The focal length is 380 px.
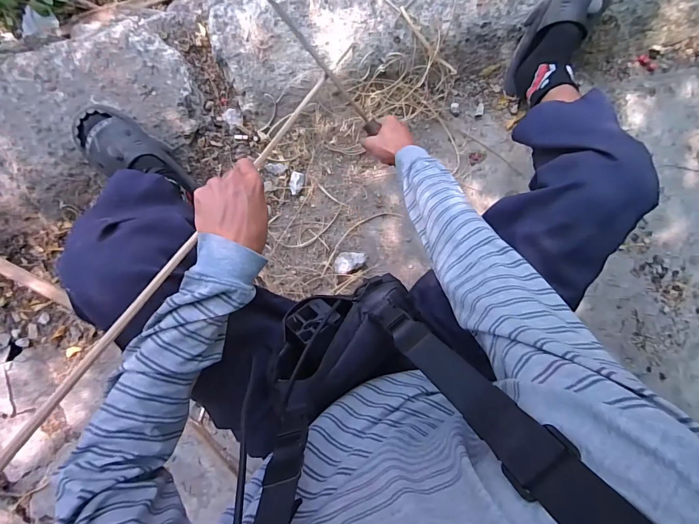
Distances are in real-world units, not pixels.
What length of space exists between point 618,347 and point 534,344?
86.2 centimetres

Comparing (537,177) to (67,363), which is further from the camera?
(67,363)

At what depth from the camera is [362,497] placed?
324mm

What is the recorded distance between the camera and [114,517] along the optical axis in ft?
1.085

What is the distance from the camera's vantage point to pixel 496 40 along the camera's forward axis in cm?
84.1

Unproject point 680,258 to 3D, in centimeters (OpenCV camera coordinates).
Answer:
(85.2, -1.0, 97.7)

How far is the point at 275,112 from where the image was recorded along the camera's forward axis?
0.866 metres

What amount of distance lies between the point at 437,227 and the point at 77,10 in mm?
1208

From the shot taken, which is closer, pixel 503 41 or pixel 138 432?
pixel 138 432

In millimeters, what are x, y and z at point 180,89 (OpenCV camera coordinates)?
(-370, -378, 834)

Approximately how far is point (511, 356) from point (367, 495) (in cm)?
17.3

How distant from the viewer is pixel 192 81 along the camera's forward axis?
2.802 feet

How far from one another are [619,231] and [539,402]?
0.989 ft

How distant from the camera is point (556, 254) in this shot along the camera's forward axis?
49.0 centimetres

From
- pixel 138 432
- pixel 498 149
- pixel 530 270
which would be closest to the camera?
pixel 138 432

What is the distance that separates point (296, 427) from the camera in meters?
0.395

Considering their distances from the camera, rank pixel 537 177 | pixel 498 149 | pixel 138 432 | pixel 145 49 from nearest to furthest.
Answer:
pixel 138 432 → pixel 537 177 → pixel 145 49 → pixel 498 149

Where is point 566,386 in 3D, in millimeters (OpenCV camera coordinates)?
(156, 90, 274)

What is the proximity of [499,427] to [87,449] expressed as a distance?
1.239 feet

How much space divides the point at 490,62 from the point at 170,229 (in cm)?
79.3

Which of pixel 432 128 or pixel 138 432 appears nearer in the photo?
pixel 138 432

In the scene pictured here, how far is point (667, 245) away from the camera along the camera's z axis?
973mm

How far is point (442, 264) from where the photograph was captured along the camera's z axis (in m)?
0.506
